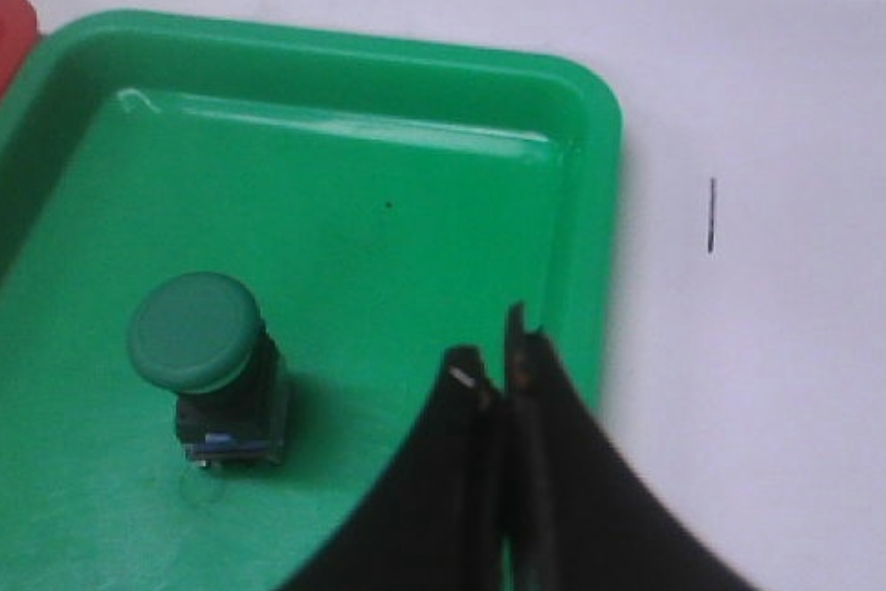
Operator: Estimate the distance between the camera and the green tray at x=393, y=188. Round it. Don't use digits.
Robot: thirty-nine centimetres
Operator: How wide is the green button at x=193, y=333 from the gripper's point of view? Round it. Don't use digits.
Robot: four centimetres
